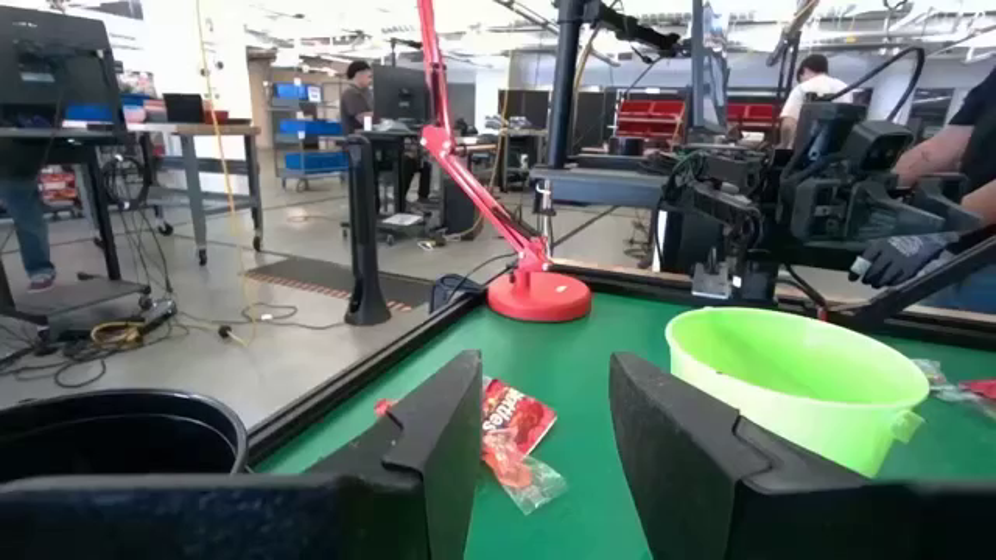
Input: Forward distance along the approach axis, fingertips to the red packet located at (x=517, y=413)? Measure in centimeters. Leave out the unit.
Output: 25.3
